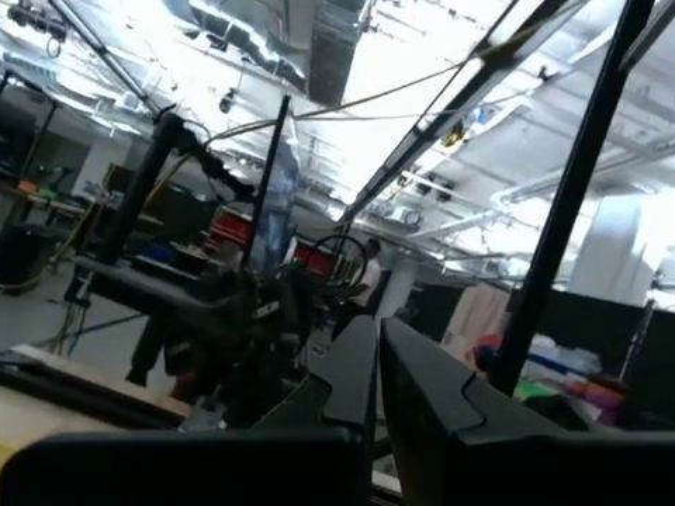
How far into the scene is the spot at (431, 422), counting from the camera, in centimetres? 6.7 cm
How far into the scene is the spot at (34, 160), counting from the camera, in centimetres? 472.6 cm
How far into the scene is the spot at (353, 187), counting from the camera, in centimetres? 503.8 cm
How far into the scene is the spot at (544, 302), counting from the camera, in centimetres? 71.7 cm
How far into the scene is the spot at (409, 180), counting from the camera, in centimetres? 491.6 cm
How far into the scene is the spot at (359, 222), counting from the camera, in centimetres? 515.4 cm
